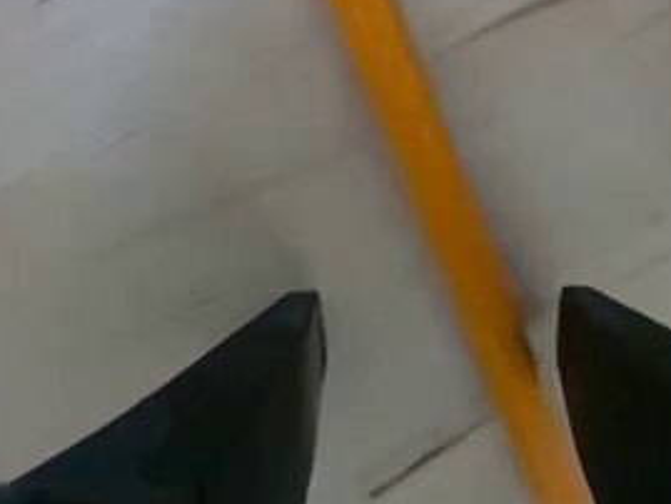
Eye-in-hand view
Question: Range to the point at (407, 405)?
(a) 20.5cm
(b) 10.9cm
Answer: b

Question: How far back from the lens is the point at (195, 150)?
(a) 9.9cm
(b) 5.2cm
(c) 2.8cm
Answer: a

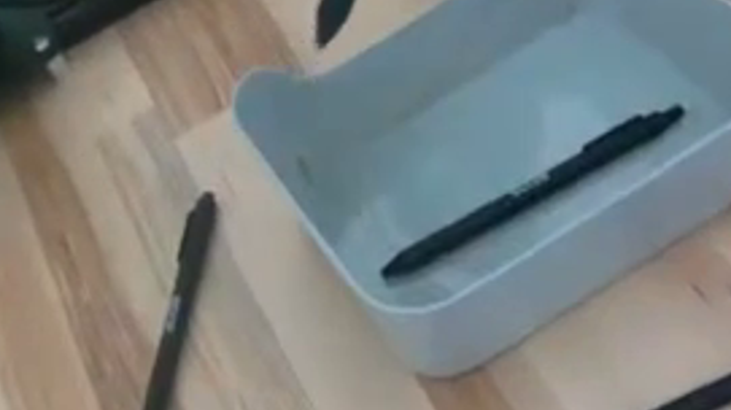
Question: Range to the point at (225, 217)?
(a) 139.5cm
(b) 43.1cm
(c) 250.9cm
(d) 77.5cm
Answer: b

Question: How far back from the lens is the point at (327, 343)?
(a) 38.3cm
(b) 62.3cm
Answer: a

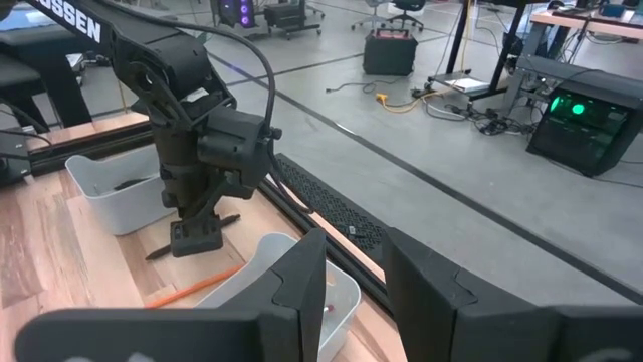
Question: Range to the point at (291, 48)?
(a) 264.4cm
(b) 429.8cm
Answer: b

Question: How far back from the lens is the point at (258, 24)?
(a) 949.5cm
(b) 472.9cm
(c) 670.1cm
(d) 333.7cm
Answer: b

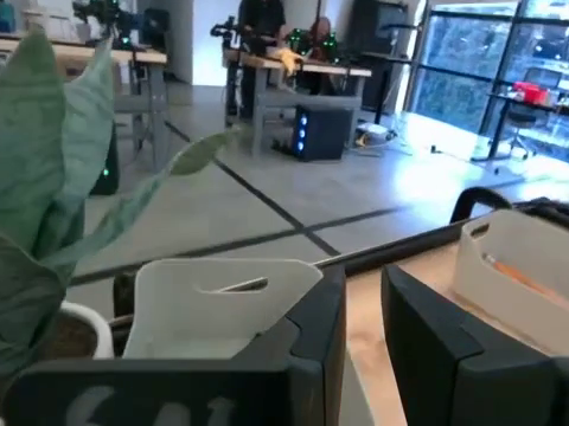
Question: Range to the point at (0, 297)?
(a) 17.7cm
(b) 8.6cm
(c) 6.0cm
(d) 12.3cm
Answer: a

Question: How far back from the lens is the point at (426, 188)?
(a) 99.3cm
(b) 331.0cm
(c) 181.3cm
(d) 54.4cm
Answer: b

